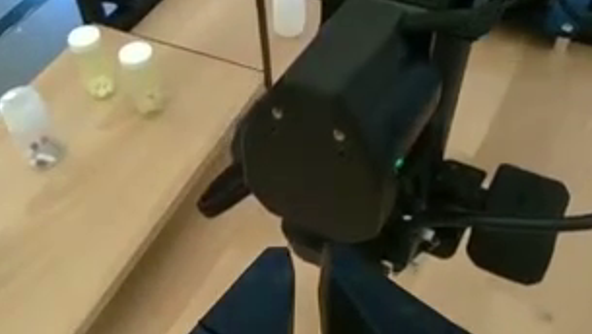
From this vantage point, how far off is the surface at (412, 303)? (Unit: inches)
Around 3.3 in.
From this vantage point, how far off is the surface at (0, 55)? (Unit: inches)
Around 81.1 in.
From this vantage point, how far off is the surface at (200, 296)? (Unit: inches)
Around 18.4 in.
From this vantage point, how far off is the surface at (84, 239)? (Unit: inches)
Around 17.6 in.
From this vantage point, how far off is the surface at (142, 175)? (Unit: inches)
Around 19.1 in.
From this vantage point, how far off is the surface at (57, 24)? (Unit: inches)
Around 85.3 in.
